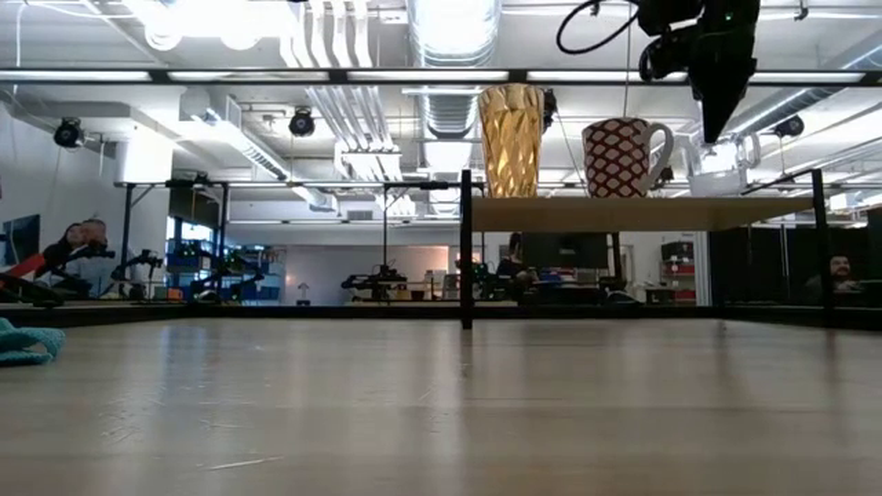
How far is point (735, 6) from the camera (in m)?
0.509
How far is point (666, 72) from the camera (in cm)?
58.2
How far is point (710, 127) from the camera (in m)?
0.541
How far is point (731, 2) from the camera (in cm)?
51.1
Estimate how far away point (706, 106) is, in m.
0.536
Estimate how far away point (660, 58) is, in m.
0.552
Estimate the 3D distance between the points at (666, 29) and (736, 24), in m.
0.072
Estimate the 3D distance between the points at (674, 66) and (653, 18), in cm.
7.4
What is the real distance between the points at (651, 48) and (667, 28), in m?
0.027
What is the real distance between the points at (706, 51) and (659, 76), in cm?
12.4
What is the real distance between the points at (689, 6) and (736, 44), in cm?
14.3
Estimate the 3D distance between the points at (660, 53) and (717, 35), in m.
0.078
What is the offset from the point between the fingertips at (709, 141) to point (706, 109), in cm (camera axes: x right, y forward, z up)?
-1.1, -1.2, 3.5
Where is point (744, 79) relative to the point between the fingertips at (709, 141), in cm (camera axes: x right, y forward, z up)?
1.2, -4.7, 5.8
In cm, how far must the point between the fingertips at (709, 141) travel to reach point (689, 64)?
10.4
